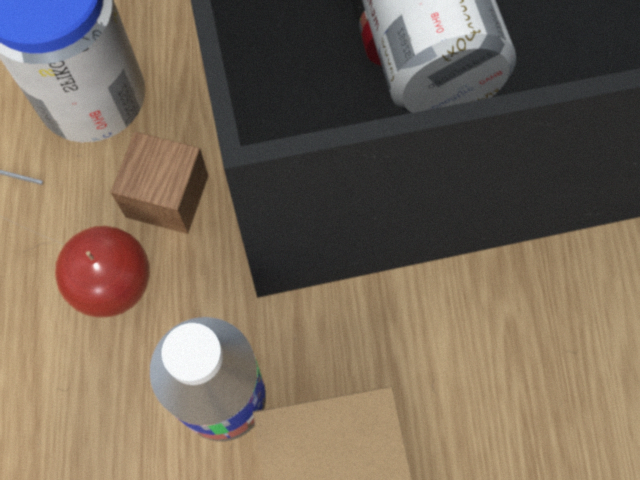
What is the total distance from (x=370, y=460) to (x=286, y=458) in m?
0.051

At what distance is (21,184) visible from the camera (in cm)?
61.2

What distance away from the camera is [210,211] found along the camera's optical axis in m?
0.605

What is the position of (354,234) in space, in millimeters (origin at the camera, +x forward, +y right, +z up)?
(500, 21, 3)

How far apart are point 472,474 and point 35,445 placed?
11.64 inches

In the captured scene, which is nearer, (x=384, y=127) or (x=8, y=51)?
(x=384, y=127)

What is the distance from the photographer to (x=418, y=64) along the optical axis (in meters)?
0.481

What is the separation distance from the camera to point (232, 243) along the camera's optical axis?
1.957ft

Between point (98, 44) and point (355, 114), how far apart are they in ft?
0.667

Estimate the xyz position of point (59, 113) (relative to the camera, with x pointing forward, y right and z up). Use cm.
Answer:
(57.6, -18.6, 9.0)

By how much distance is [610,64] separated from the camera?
646 millimetres

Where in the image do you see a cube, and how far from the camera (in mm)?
(160, 182), 559 mm

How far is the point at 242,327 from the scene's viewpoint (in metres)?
0.575

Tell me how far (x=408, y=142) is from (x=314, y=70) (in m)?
0.270

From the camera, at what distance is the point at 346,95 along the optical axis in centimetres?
63.6

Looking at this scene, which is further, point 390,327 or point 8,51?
point 390,327

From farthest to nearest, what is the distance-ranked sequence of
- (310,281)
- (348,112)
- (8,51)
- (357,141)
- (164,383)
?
(348,112) > (310,281) > (8,51) > (164,383) > (357,141)

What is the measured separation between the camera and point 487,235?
56.3cm
